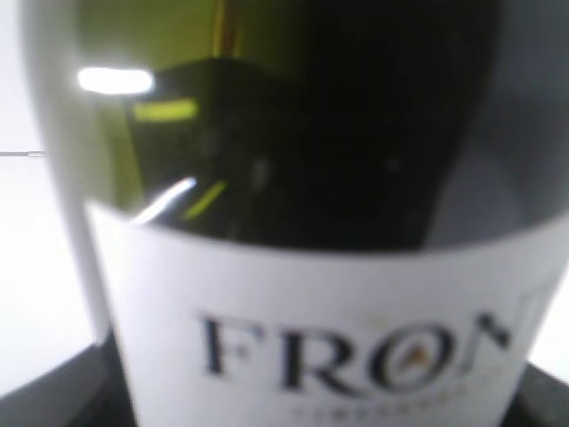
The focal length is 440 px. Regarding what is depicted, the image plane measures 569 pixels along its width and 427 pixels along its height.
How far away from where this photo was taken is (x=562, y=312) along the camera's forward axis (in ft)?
0.535

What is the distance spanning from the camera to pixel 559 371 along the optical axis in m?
0.163

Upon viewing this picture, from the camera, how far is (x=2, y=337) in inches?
12.78

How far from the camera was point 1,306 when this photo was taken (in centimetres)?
32.8

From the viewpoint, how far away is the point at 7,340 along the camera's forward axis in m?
0.325

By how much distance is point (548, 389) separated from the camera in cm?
7.1

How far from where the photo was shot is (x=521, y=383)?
0.240 feet

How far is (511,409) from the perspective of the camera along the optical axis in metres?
0.067

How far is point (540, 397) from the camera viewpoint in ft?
0.224
